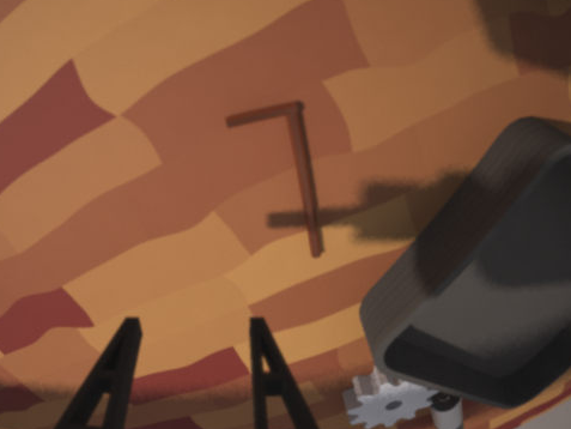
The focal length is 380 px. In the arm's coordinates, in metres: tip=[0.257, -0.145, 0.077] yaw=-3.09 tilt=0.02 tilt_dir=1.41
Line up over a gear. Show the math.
Gear: pixel (378, 397)
Going straight down, the gripper lands at: (204, 223)
Gap right in the image ≈ 0.086 m
Gap up in the image ≈ -0.100 m
Image right, in the arm's axes = (cos(yaw), sin(yaw)) = (cos(-3.09), sin(-3.09)) = (-0.999, -0.052)
Image up, in the arm's axes = (-sin(yaw), cos(yaw)) = (0.052, -0.999)
Move = gap right × image right + gap up × image up = 0.086 × (-0.999, -0.052) + (-0.100) × (0.052, -0.999) = (-0.091, 0.095) m
New position = tip + move = (0.257, -0.145) + (-0.091, 0.095) = (0.166, -0.050) m
Length of the move = √((-0.091)² + 0.095²) = 0.132 m
Lined up to begin with (within 0.02 m)? 0.132 ≥ 0.02, so no
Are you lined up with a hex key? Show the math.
Hex key: pixel (298, 156)
Going straight down, the gripper lands at: (204, 223)
Gap right in the image ≈ 0.031 m
Gap up in the image ≈ 0.026 m
Image right, in the arm's axes = (cos(yaw), sin(yaw)) = (cos(-3.09), sin(-3.09)) = (-0.999, -0.052)
Image up, in the arm's axes = (-sin(yaw), cos(yaw)) = (0.052, -0.999)
Move = gap right × image right + gap up × image up = 0.031 × (-0.999, -0.052) + 0.026 × (0.052, -0.999) = (-0.030, -0.028) m
New position = tip + move = (0.257, -0.145) + (-0.030, -0.028) = (0.227, -0.173) m
Length of the move = √((-0.030)² + (-0.028)²) = 0.041 m
Lined up (within 0.02 m)? 0.041 ≥ 0.02, so no
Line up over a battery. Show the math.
Battery: pixel (448, 418)
Going straight down, the gripper lands at: (204, 223)
Gap right in the image ≈ 0.140 m
Gap up in the image ≈ -0.125 m
Image right, in the arm's axes = (cos(yaw), sin(yaw)) = (cos(-3.09), sin(-3.09)) = (-0.999, -0.052)
Image up, in the arm's axes = (-sin(yaw), cos(yaw)) = (0.052, -0.999)
Move = gap right × image right + gap up × image up = 0.140 × (-0.999, -0.052) + (-0.125) × (0.052, -0.999) = (-0.146, 0.118) m
New position = tip + move = (0.257, -0.145) + (-0.146, 0.118) = (0.111, -0.027) m
Length of the move = √((-0.146)² + 0.118²) = 0.188 m
Lined up to begin with (within 0.02 m)? 0.188 ≥ 0.02, so no
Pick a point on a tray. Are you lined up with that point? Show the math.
Tray: pixel (515, 281)
Going straight down, the gripper lands at: (204, 223)
Gap right in the image ≈ 0.147 m
Gap up in the image ≈ -0.031 m
Image right, in the arm's axes = (cos(yaw), sin(yaw)) = (cos(-3.09), sin(-3.09)) = (-0.999, -0.052)
Image up, in the arm's axes = (-sin(yaw), cos(yaw)) = (0.052, -0.999)
Move = gap right × image right + gap up × image up = 0.147 × (-0.999, -0.052) + (-0.031) × (0.052, -0.999) = (-0.148, 0.023) m
New position = tip + move = (0.257, -0.145) + (-0.148, 0.023) = (0.109, -0.122) m
Length of the move = √((-0.148)² + 0.023²) = 0.150 m
Lined up (within 0.02 m)? 0.150 ≥ 0.02, so no
